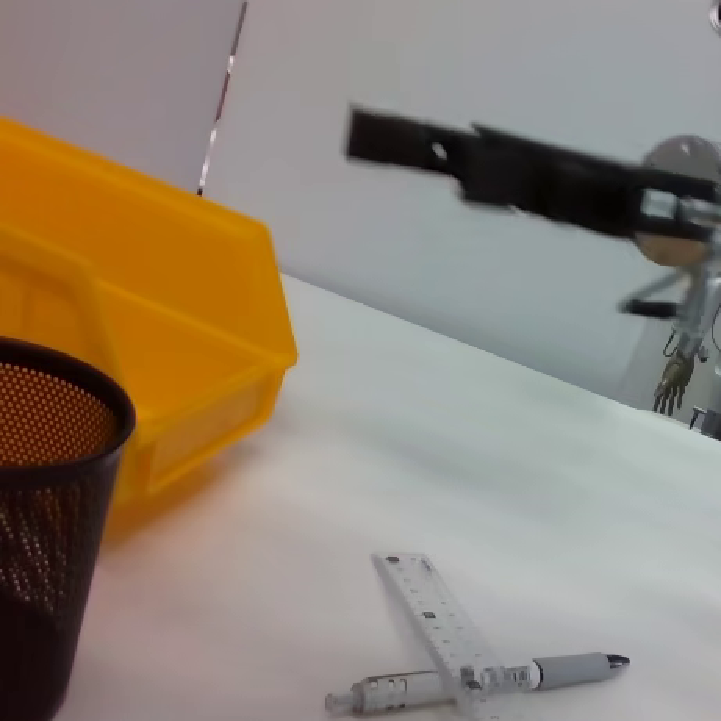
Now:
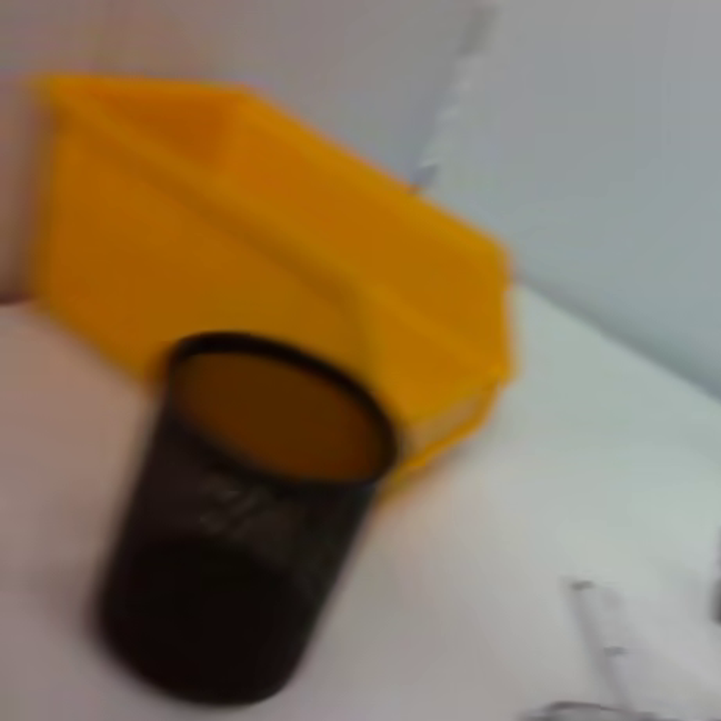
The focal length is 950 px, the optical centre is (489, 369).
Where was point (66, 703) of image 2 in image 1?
out of view
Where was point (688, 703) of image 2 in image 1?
[511, 652]
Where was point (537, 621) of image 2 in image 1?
[344, 601]
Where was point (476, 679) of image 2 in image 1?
[276, 670]
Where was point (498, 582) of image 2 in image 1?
[299, 570]
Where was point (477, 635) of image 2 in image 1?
[277, 626]
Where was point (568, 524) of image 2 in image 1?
[375, 502]
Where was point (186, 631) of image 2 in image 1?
out of view
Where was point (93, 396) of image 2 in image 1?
out of view
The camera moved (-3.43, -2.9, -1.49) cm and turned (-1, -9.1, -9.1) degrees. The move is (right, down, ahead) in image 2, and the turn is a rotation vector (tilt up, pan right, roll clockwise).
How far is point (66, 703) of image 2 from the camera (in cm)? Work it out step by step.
Match in image 1: out of view, so can't triangulate
Estimated depth ~ 30.8 cm
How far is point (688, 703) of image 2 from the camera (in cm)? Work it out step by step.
Match in image 1: (511, 652)
Lens distortion: small
With the camera's turn undone = (511, 652) rotated by (1, 9.1, 9.1) degrees = (618, 649)
Disparity in x = 618 - 688 = -70 px
Pixels from centre = 618 - 489 = 129 px
Depth = (focal length * move right - pixels from centre * move ahead) / disparity = (950 * (-3.43) - 129 * (-1.49)) / (-70) = (-3258.5 - (-192.21)) / (-70) = -3066.29 / (-70) = 43.8 cm
